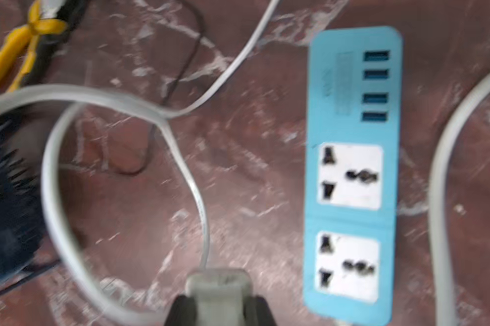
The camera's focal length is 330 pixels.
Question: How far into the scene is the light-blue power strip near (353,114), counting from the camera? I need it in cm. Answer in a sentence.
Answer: In this image, the depth of the light-blue power strip near (353,114) is roughly 19.0 centimeters.

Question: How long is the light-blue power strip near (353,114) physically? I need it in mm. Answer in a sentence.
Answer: The object referred to as the light-blue power strip near (353,114) is roughly 159 millimeters long.

